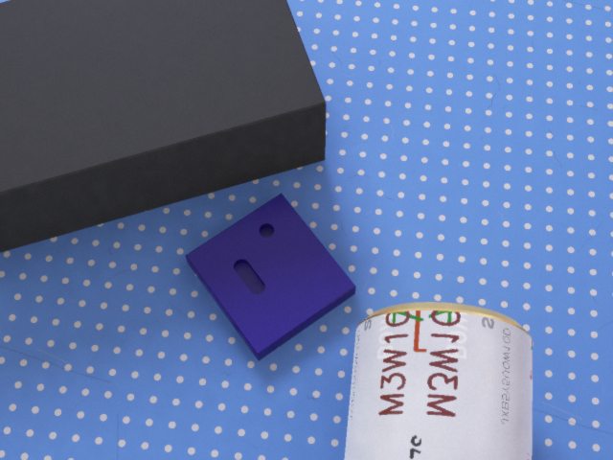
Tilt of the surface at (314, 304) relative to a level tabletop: 0 degrees
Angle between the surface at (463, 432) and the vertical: 81 degrees
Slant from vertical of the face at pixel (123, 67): 90 degrees
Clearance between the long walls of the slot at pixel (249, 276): 0.7 cm
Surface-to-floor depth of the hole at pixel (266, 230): 0.5 cm
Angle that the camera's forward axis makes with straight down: 24 degrees
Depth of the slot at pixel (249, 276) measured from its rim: 0.4 cm
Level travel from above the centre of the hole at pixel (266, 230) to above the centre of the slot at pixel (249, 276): 2.5 cm
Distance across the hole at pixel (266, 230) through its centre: 0.7 cm
